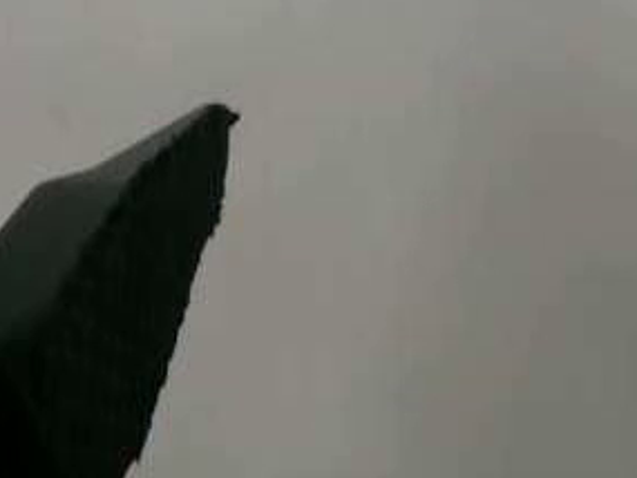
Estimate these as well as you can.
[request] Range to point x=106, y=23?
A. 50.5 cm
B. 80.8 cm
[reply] A.
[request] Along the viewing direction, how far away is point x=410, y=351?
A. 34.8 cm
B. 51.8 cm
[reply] B.
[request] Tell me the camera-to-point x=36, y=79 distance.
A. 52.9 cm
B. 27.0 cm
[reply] A.
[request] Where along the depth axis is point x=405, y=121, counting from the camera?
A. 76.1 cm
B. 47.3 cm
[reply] B.
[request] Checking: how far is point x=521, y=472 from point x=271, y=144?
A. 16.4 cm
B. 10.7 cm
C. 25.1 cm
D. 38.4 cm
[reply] C.
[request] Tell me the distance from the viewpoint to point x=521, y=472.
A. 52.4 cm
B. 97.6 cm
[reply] A.
